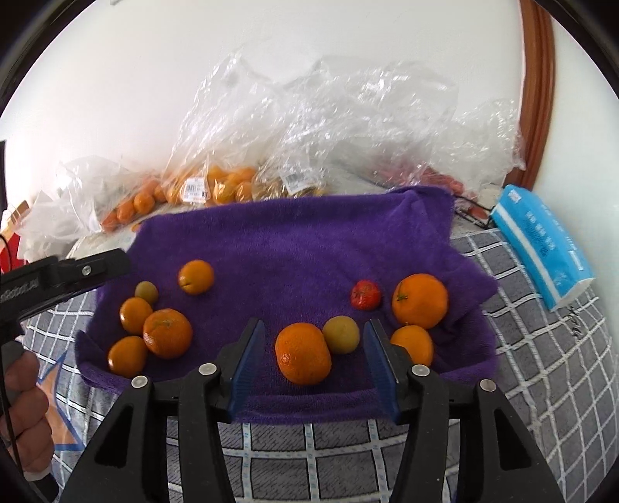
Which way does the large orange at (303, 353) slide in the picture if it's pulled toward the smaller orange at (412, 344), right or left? Right.
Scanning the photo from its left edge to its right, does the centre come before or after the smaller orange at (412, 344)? Before.
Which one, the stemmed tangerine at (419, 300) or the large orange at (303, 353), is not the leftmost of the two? The stemmed tangerine.
